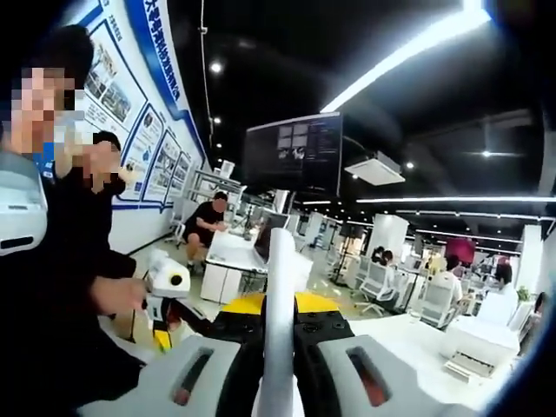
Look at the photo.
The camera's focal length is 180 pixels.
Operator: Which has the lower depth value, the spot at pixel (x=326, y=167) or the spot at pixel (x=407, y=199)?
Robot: spot at pixel (x=326, y=167)
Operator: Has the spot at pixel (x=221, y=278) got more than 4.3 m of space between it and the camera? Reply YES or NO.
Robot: NO
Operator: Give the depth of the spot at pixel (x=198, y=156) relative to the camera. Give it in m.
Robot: 4.56
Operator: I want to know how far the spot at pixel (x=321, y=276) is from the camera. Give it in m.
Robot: 4.59
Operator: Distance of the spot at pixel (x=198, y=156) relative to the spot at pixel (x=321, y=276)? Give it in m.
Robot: 4.69
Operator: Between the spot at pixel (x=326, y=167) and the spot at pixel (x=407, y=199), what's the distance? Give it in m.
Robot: 4.48
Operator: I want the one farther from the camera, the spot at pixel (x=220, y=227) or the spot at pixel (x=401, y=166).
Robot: spot at pixel (x=401, y=166)
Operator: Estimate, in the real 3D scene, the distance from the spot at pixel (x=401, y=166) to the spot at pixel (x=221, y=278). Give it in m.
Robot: 3.60
